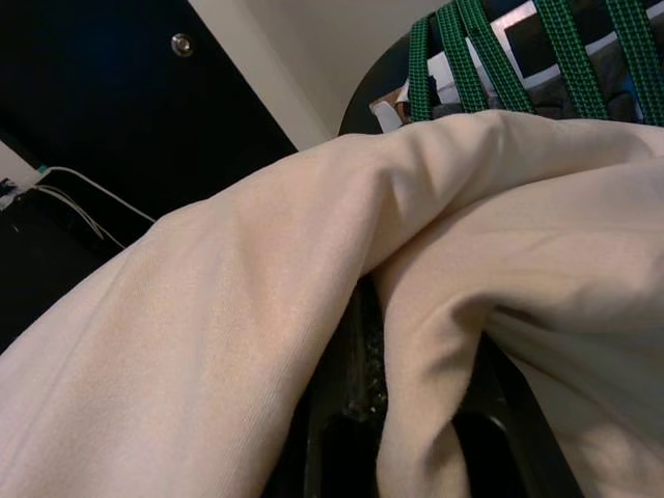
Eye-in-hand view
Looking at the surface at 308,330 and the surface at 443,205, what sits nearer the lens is the surface at 308,330.
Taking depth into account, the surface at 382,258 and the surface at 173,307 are 4.2 cm apart.
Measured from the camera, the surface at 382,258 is 8.0 cm away.
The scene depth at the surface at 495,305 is 6.9 cm.
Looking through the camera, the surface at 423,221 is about 8.5 cm away.
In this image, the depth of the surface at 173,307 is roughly 8.2 cm.
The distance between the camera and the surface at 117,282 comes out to 9.5 cm.
